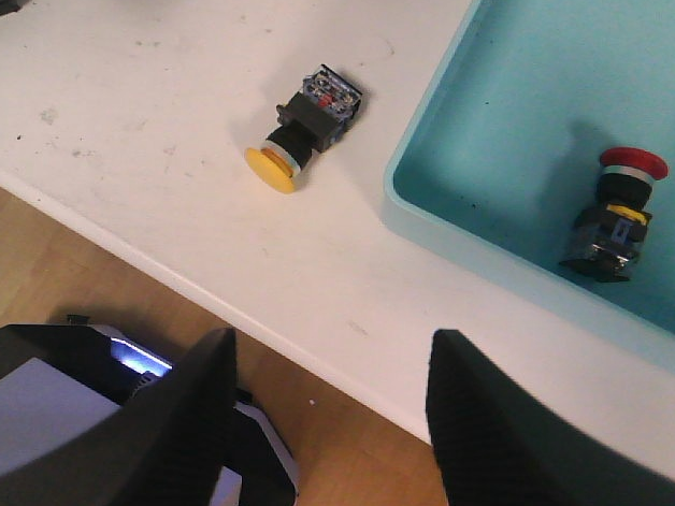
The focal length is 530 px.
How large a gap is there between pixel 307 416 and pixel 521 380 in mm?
812

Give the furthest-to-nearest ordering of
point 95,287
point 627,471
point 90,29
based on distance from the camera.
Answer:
point 95,287
point 90,29
point 627,471

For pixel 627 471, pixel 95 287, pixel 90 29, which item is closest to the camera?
pixel 627 471

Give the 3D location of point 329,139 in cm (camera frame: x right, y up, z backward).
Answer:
(-0.5, 7.0, -32.2)

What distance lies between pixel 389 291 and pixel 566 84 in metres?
0.18

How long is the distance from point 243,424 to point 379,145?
730 mm

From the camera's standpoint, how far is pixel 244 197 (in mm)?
337

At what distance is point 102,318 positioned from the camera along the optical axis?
3.334 ft

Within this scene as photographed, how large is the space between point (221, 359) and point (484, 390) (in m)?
0.05

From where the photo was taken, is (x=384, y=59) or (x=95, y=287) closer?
(x=384, y=59)

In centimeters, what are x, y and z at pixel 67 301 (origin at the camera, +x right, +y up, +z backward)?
(-51.3, -9.1, -100.9)

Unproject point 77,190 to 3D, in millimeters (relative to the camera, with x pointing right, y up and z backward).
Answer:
(-163, 39, -332)

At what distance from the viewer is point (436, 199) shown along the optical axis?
341mm

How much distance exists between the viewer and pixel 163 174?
33.6 cm

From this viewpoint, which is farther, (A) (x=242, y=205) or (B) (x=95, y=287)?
(B) (x=95, y=287)

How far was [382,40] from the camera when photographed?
0.35 metres

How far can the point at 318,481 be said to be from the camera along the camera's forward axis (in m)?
1.07

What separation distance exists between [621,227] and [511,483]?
0.910 ft

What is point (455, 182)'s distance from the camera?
1.123 ft

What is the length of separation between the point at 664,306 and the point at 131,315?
91.7cm

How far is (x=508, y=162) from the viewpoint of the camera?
34.5 centimetres

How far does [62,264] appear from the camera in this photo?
39.81 inches

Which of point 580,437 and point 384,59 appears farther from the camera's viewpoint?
point 384,59
